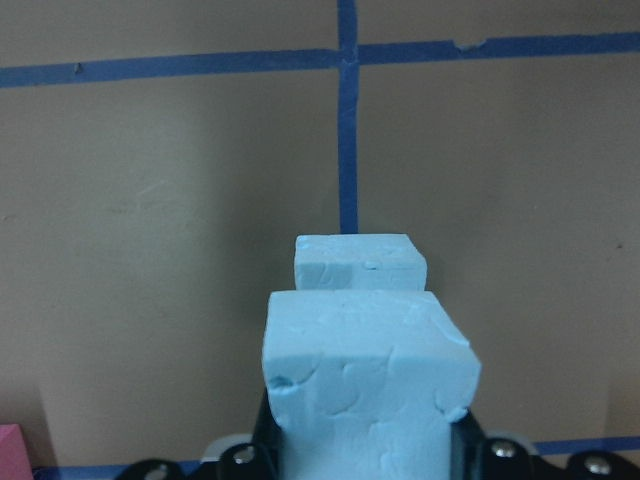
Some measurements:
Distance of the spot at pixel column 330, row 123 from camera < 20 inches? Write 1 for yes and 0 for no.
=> 1
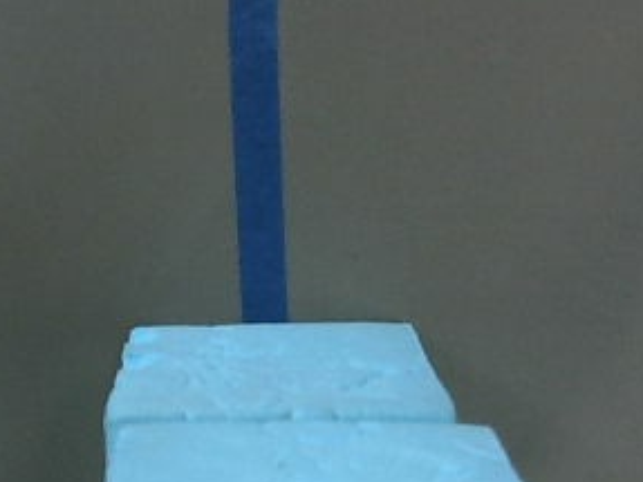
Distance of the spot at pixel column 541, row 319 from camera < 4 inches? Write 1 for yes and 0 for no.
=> 0
